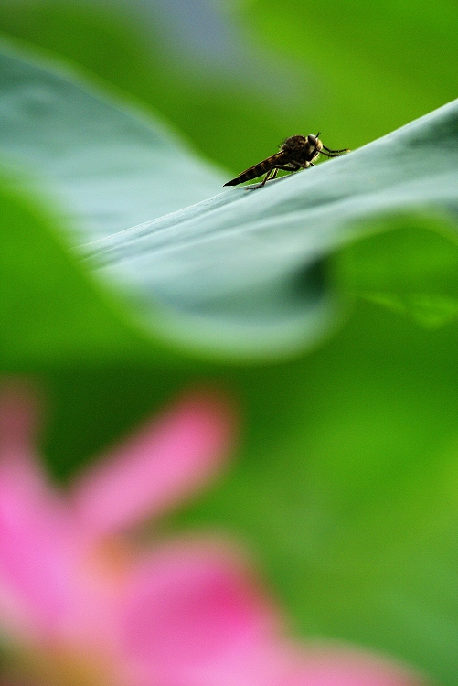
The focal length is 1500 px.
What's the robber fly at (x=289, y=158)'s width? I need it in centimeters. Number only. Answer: 0.5
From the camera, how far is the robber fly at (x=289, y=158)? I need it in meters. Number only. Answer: 0.256
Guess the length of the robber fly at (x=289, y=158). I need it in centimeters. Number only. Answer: 2.2
